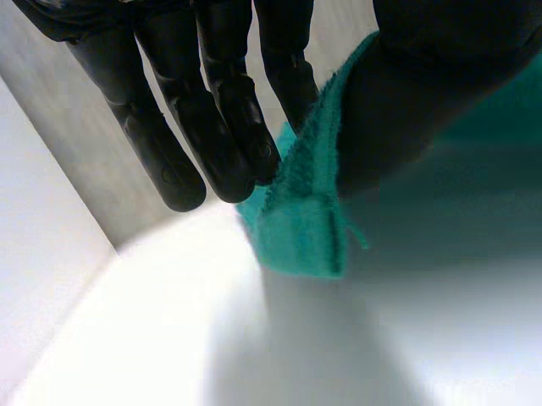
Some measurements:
does the spot at (34, 132) sit further than 9 in away from the lens
Return JSON.
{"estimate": true}
please estimate depth for the spot at (79, 326)
Measure in inches. Return JSON.
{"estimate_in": 16.5}
the spot at (39, 186) vs the spot at (32, 316), which is further away
Return JSON.
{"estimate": "spot at (39, 186)"}
From the camera's point of view, how much farther is the spot at (86, 227) than the spot at (228, 242)? Measure in inches. Return JSON.
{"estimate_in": 3.0}
What's the depth of the spot at (20, 215) in this frame? Measure in inches. Return JSON.
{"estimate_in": 16.8}
What distance separates the spot at (34, 132) from the spot at (228, 242)? Measure in inches. Return JSON.
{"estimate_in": 14.6}
Judging from the image, how far is the spot at (86, 227) from the spot at (79, 326)? Measure in inches. Return JSON.
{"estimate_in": 7.5}
What's the distance between the spot at (32, 316) and the spot at (20, 215)? Measure in inches. Return JSON.
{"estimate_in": 5.4}
